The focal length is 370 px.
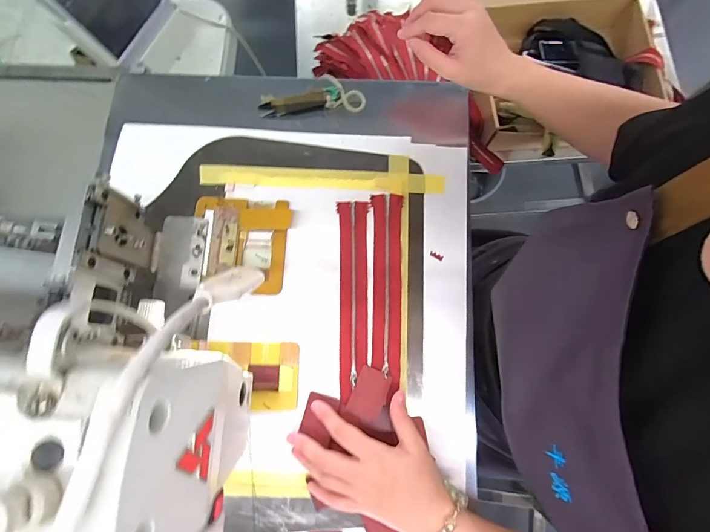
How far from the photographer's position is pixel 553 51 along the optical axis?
2.388 feet

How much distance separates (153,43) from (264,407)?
62.2 centimetres

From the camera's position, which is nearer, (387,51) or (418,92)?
(418,92)

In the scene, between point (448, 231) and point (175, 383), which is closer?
point (175, 383)

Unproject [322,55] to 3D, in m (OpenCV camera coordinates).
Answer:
(-0.066, -0.431, 0.760)

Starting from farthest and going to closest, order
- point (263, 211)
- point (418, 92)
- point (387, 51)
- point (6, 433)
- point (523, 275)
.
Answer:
1. point (387, 51)
2. point (418, 92)
3. point (263, 211)
4. point (523, 275)
5. point (6, 433)

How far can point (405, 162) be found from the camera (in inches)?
17.92

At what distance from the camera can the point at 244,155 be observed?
46.5 cm

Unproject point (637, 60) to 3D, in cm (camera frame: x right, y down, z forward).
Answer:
(54.3, -39.5, 71.2)

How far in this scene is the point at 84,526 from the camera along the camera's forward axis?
0.143m

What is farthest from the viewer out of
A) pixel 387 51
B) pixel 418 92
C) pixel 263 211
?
pixel 387 51

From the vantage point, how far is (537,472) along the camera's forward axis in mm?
306

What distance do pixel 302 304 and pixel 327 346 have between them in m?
0.054

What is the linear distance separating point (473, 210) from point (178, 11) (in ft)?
2.658

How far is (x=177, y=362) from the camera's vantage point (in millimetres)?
232

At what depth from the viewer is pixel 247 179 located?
452 mm

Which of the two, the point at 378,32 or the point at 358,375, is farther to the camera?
the point at 378,32

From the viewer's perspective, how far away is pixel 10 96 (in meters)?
0.488

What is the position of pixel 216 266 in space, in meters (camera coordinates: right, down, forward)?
(-0.159, 0.001, 0.426)

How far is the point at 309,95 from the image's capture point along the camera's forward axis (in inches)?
18.67

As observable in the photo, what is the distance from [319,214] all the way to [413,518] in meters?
0.323

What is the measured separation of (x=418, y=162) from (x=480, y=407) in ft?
1.018

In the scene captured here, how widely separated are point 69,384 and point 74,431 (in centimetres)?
2.2
